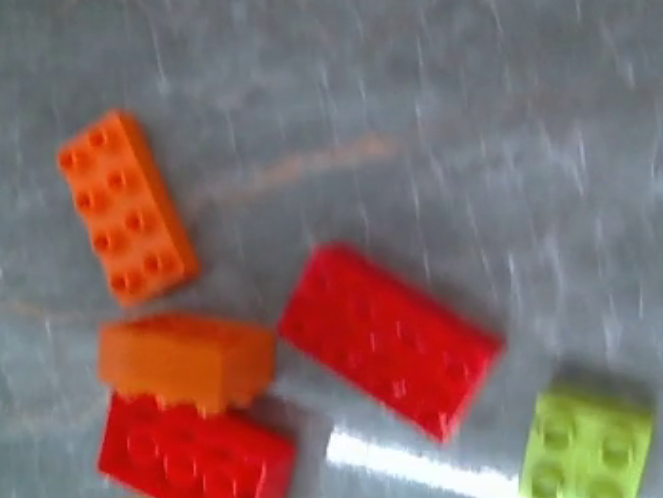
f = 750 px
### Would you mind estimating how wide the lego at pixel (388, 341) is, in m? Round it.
0.03 m

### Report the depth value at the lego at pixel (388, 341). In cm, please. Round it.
22 cm

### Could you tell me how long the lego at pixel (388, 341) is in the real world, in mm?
63 mm

